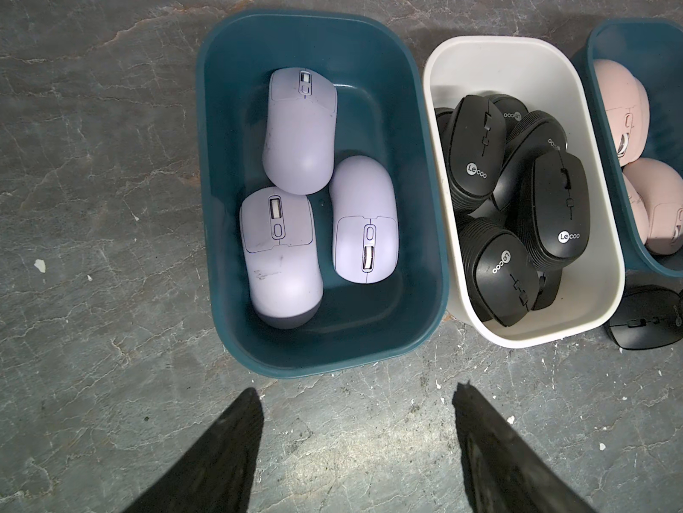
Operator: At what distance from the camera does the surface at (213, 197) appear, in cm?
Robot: 19.5
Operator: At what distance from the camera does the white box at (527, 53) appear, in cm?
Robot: 25.2
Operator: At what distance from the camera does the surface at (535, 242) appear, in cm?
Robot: 23.5
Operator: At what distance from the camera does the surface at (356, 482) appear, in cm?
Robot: 25.3
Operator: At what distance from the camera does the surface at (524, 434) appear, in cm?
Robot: 27.9
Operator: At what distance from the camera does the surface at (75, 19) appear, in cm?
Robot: 25.2
